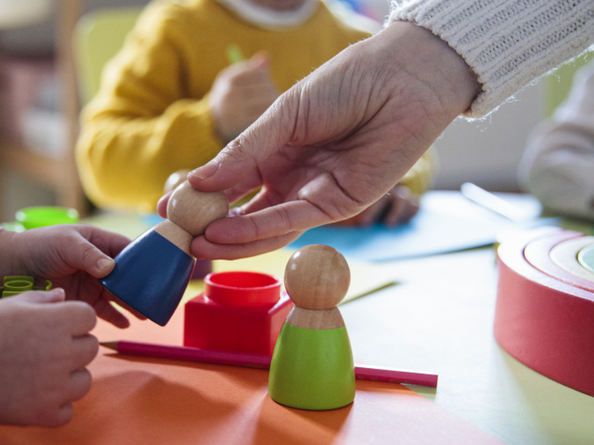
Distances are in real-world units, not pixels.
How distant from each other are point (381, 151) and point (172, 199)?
203 mm

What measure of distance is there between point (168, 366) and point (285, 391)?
4.5 inches

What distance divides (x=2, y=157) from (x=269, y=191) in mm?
1831

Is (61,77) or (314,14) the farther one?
(61,77)

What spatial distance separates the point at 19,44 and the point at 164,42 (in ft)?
3.85

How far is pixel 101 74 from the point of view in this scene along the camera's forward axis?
1.38 meters

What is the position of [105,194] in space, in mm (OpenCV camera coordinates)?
(-404, -58, 1242)

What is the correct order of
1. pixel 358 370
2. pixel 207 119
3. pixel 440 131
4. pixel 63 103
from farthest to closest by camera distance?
pixel 63 103 → pixel 207 119 → pixel 440 131 → pixel 358 370

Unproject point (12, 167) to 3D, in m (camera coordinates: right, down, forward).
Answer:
(-1.04, -0.20, 2.14)

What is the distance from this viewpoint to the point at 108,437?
1.23 ft

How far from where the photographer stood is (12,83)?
1.99m

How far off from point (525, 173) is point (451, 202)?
169 mm

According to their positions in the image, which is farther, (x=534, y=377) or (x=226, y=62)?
(x=226, y=62)

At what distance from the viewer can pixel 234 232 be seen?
1.58 feet

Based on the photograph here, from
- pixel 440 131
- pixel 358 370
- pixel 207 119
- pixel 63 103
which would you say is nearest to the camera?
pixel 358 370

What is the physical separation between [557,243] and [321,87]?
0.31 meters

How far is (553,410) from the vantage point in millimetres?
452

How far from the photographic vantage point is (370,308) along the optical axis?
65cm

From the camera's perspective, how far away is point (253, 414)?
16.3 inches

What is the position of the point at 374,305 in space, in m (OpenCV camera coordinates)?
(0.08, 0.09, 0.66)

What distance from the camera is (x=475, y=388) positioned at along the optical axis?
48cm

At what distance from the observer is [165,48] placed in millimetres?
1233

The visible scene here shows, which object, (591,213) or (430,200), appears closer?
(591,213)
